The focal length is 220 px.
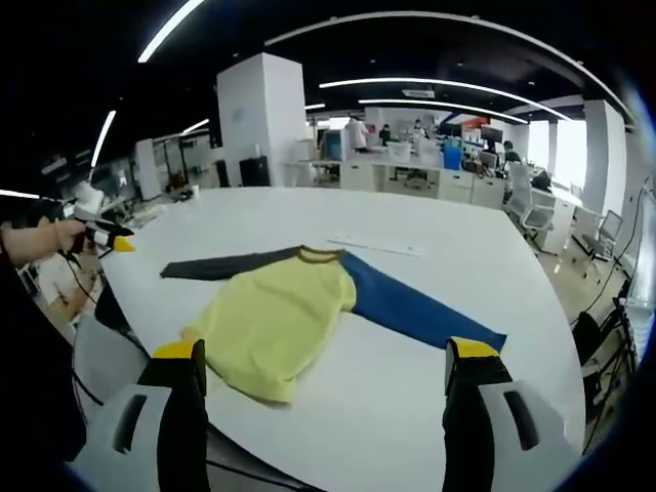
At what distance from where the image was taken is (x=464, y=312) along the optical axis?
1.190 feet

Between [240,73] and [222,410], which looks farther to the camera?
[240,73]

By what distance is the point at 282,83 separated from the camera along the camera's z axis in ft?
8.321

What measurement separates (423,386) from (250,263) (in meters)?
0.515

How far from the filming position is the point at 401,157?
7.126ft

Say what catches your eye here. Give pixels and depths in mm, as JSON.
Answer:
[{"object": "thin pale strip", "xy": [374, 246], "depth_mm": 628}, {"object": "blue sleeve", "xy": [410, 308], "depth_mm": 400}, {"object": "table", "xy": [461, 255], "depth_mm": 543}, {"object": "white pillar", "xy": [256, 123], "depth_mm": 2611}]

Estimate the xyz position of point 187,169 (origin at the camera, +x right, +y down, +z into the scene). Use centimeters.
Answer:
(-543.4, -308.6, 700.3)

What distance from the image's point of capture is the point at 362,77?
386.0 cm

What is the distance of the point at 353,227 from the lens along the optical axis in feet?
2.500

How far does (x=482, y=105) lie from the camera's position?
442.9 centimetres

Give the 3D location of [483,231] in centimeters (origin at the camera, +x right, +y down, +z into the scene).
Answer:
(60.4, -6.1, 66.2)

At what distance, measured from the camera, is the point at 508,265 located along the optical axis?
46.4 cm

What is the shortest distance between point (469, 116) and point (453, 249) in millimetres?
8357

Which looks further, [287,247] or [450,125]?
[450,125]

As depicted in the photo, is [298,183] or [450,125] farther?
[450,125]

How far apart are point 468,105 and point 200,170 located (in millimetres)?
9968

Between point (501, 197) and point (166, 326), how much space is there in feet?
9.109

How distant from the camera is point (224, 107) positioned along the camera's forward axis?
2.656 m
